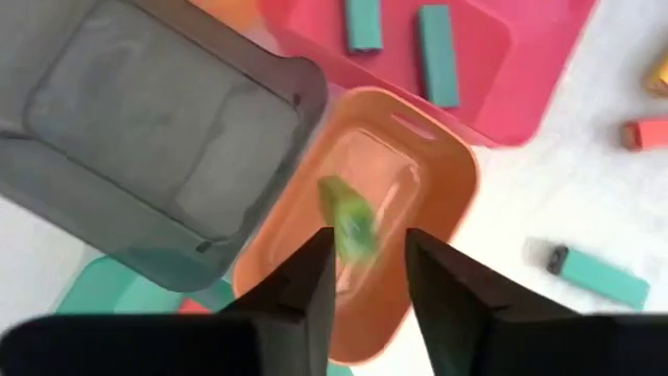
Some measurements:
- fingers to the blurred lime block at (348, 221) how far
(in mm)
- 136 mm.
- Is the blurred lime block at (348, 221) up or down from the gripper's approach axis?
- Down.
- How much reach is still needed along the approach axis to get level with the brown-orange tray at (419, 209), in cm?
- 14.4 cm.
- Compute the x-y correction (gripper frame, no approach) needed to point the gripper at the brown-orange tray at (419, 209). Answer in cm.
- 5.5 cm to the right, 5.1 cm down.
